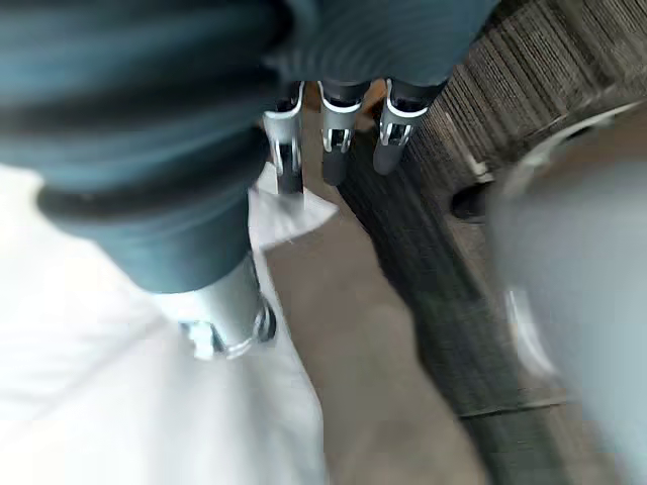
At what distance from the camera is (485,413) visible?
23.76 inches

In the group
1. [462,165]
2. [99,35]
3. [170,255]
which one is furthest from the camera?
[462,165]

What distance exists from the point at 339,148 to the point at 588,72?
57.8 cm

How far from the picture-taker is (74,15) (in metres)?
0.04

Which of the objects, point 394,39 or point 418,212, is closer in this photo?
point 394,39

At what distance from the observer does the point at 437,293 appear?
24.45 inches

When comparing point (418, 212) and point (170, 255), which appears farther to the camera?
point (418, 212)

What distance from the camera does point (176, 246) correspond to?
0.271 feet

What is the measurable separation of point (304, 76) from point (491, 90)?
24.37 inches

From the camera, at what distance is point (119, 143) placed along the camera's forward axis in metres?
0.05

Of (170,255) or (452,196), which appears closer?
(170,255)

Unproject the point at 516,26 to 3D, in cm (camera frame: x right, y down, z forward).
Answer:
(33.9, -38.3, 50.9)

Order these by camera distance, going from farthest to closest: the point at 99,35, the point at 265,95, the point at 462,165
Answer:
the point at 462,165, the point at 265,95, the point at 99,35

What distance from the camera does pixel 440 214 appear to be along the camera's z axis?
0.60 metres

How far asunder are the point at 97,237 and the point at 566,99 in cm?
67.0

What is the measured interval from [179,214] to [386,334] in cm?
37.0

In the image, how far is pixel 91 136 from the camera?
0.159ft

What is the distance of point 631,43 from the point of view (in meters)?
0.45

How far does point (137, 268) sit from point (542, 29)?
0.69m

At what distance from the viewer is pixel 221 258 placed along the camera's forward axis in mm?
88

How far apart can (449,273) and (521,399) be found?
26.7cm

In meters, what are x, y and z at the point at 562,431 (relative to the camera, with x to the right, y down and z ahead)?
(0.448, 0.323, 0.545)

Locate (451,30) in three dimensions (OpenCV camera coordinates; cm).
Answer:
(2.8, -4.6, 6.3)
